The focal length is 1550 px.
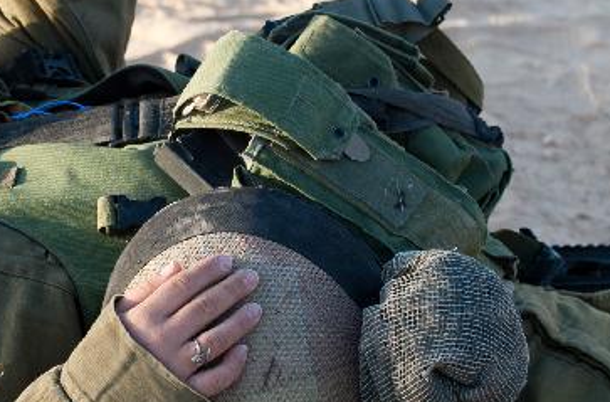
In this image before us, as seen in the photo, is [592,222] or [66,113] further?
[592,222]

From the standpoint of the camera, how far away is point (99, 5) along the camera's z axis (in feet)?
12.0

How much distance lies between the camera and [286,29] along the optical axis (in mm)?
3002

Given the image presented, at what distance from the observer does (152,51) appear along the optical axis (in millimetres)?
5162

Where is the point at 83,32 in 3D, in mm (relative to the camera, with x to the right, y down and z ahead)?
(-508, -384, 3582)

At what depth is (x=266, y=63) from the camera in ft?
8.52

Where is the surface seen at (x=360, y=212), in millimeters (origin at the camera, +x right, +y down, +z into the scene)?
(92, 20, 2561)

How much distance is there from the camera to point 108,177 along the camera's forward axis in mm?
2620

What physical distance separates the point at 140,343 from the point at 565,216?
2.58 metres

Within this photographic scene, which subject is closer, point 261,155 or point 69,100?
point 261,155

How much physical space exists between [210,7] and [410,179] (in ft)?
9.78

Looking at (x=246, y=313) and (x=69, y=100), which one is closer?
(x=246, y=313)

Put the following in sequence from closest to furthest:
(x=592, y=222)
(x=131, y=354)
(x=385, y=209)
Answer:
(x=131, y=354), (x=385, y=209), (x=592, y=222)

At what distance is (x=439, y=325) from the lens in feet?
7.23

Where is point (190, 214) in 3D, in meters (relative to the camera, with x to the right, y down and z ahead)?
(-0.18, 0.02, 2.38)

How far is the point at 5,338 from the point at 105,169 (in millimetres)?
374

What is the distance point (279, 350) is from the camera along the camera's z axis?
223cm

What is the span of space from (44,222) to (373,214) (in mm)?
540

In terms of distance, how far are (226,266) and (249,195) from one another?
0.21 metres

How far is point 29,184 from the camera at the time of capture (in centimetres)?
261

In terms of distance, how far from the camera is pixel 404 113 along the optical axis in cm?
289

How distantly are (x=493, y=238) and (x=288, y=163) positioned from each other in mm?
832

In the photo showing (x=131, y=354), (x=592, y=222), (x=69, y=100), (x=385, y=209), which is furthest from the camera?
(x=592, y=222)
